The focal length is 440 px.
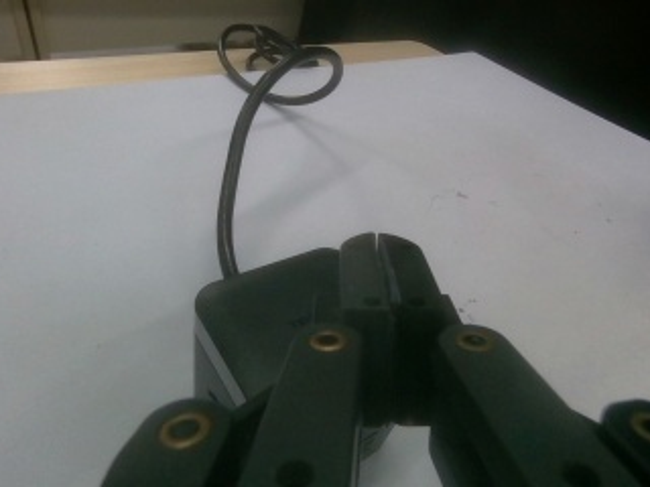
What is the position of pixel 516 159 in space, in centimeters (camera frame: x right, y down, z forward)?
(17.3, -7.6, 39.2)

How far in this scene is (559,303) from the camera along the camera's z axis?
0.848 feet

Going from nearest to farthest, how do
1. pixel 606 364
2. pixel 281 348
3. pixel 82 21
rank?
pixel 281 348
pixel 606 364
pixel 82 21

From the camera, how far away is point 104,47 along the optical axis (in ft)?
4.469

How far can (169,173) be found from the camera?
27.2 centimetres

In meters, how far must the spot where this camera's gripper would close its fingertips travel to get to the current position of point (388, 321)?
0.036

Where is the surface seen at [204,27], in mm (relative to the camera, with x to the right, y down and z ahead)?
(-417, -748, 1525)

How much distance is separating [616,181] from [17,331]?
46.0 cm

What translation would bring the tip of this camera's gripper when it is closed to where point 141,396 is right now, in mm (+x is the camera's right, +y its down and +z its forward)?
(-82, 51, 56)

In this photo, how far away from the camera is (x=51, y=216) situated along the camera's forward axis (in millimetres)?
228

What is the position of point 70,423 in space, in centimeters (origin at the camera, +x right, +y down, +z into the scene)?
(-9.0, 6.4, 15.7)

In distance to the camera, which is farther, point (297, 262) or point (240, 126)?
point (240, 126)

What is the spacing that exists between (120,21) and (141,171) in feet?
4.447

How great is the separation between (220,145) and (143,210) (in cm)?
8.5

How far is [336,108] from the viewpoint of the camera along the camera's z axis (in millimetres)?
388

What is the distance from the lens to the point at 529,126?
45.5cm

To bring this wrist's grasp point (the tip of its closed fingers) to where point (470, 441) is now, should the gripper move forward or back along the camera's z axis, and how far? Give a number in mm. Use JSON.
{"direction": "back", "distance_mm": 51}

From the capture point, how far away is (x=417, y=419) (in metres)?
0.082

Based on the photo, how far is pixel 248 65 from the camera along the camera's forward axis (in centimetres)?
43.0

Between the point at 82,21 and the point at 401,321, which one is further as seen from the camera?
the point at 82,21

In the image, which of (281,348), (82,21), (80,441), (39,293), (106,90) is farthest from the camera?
(82,21)

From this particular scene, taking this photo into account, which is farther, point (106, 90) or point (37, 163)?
point (106, 90)

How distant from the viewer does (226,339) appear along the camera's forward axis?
12.6 centimetres

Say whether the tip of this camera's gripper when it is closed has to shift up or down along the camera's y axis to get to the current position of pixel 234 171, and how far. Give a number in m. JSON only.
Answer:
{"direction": "up", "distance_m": 0.042}

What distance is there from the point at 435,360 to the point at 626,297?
0.269m

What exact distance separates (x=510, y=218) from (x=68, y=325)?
280 millimetres

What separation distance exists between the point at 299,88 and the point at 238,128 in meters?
0.209
